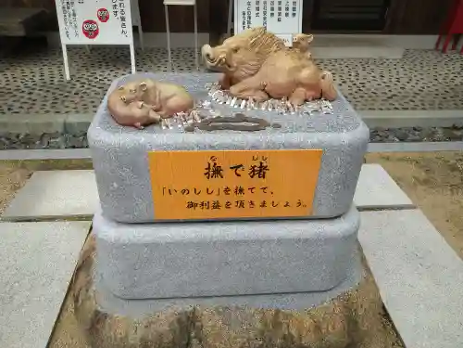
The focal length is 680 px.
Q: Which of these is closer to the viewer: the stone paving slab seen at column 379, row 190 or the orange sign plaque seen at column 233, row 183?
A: the orange sign plaque
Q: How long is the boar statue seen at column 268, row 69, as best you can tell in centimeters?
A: 39 cm
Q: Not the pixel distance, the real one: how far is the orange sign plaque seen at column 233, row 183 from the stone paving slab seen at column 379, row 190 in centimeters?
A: 126 cm
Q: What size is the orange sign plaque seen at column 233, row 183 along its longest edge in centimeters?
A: 43 cm
